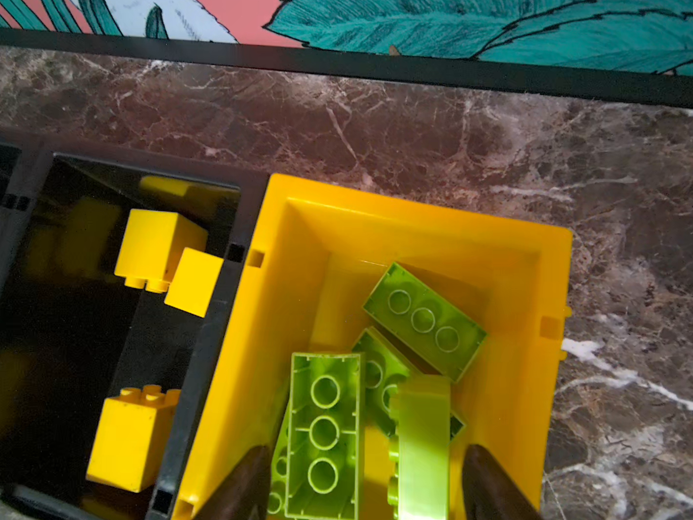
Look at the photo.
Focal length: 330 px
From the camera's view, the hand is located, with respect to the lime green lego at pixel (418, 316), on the left.
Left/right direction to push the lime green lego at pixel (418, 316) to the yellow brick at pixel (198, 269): left.
